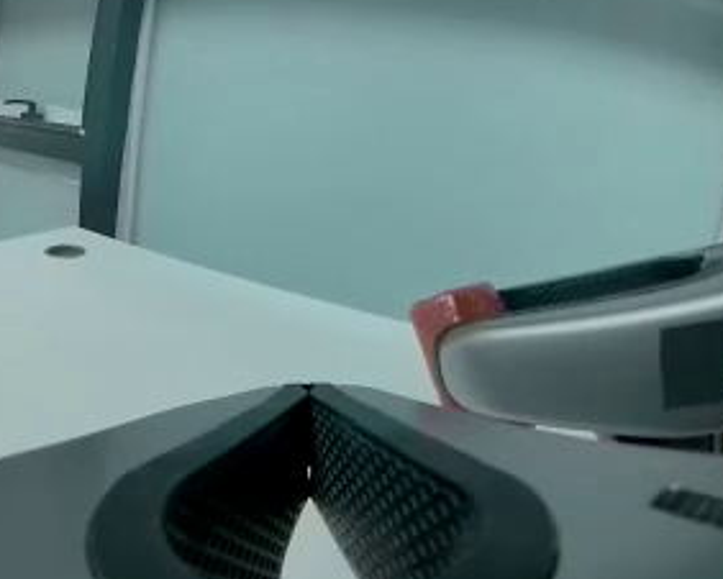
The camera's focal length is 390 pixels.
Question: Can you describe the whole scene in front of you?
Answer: My two dark fingers, with textured inner surfaces, meet at the bottom of the view above a white tabletop that has a round grey fitting near its far left corner. On the right, a silver-grey part that looks like another gripper has a small red object at its tip. Behind the table is a large pale blue-green panel with a dark upright frame on its left.

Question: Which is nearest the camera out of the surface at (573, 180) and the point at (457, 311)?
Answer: the point at (457, 311)

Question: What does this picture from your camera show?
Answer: It shows my dark gripper fingers with their tips together over a white table, with a red object and a silver-grey gripper-like part to the right.

